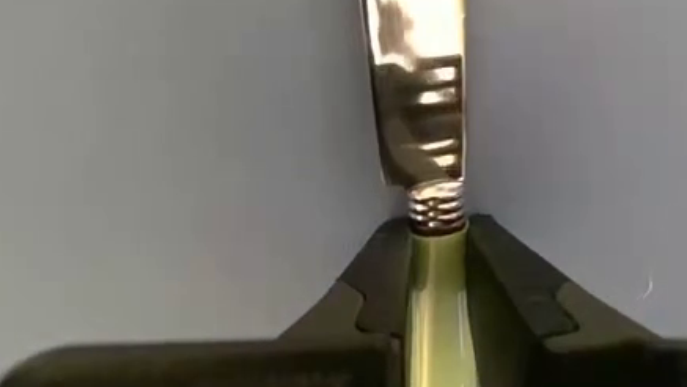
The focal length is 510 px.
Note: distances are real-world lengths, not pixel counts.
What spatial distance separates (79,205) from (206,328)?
35 mm

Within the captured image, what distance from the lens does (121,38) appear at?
0.287 feet

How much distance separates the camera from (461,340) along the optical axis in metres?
0.11

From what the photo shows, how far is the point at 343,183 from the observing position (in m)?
0.10

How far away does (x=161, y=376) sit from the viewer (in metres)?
0.04

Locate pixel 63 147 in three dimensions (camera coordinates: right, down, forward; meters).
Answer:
(-0.050, -0.008, 0.095)

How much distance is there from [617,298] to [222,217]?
0.279ft

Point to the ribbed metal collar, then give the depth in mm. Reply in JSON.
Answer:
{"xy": [436, 206], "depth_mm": 94}

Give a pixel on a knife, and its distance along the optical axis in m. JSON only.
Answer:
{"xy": [415, 36], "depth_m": 0.083}

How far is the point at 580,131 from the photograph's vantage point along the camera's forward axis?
0.306 feet

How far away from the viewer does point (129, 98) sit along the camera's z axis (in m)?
0.09

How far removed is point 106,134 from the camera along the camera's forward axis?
94 millimetres

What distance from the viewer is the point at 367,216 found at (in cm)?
10.0

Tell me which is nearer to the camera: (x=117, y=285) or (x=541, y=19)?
(x=541, y=19)

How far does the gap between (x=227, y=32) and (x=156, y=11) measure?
0.01m

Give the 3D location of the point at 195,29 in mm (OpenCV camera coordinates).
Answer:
(-25, -28, 87)

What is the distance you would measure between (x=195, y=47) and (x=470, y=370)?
0.277 ft
